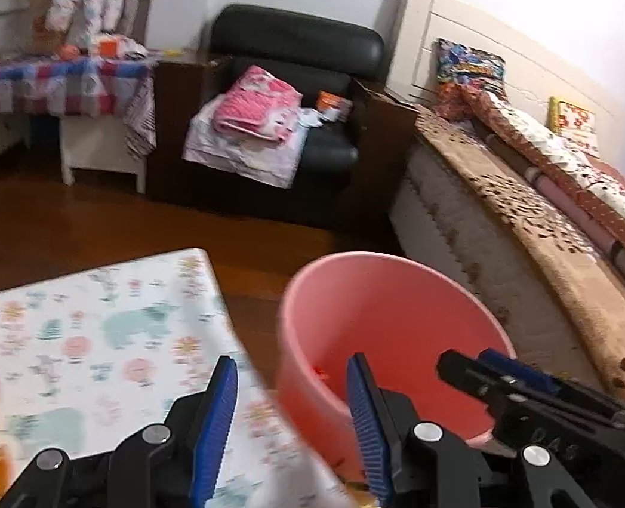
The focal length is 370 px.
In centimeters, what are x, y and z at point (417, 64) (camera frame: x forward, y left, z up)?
(158.7, -52.1, 93.3)

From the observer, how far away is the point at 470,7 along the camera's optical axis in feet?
4.686

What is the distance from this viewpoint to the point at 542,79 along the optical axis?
5.302 ft

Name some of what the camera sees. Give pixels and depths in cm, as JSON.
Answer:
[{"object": "floral animal-print cloth", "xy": [107, 346], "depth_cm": 25.6}, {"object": "bed", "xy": [536, 227], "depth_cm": 70.3}, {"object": "black armchair", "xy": [298, 65], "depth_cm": 150.5}, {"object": "pink bucket", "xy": [387, 322], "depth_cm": 42.2}]

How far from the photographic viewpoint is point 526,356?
23.75 inches

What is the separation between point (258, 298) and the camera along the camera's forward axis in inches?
41.77

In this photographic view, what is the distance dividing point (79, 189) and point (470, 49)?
1.901 m

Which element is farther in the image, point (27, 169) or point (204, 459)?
point (27, 169)

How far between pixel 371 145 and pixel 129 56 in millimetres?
987

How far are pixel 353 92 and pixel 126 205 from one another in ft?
3.362

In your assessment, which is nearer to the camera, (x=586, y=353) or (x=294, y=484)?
(x=294, y=484)

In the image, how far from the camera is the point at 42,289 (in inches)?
10.49

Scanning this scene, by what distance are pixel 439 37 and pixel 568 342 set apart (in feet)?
5.208

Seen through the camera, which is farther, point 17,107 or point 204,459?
point 17,107

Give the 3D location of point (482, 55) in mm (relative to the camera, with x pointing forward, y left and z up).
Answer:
(1489, -845, 983)

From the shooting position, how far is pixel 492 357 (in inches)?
8.26

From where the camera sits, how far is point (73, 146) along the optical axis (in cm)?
122.4

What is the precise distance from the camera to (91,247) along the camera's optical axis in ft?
3.488
